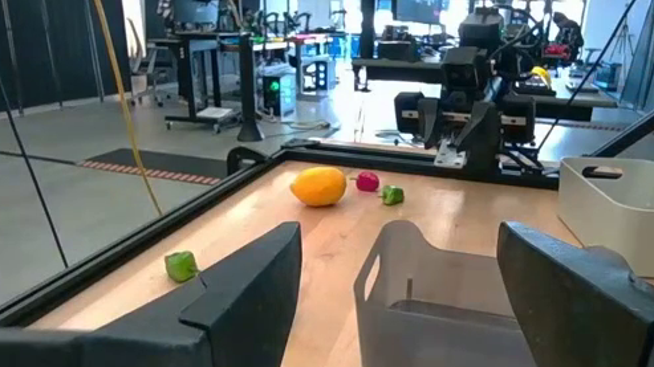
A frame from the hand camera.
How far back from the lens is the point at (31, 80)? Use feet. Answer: approximately 15.6 ft
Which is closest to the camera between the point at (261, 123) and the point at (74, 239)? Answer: the point at (74, 239)
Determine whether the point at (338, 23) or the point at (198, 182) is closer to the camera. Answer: the point at (198, 182)
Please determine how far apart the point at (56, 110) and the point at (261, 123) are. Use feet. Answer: approximately 8.2 ft
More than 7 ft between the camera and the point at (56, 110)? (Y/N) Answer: Y
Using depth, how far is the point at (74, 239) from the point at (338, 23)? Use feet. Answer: approximately 12.2 ft
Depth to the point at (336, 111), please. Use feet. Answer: approximately 16.9 ft
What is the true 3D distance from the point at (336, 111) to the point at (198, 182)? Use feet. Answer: approximately 8.0 ft
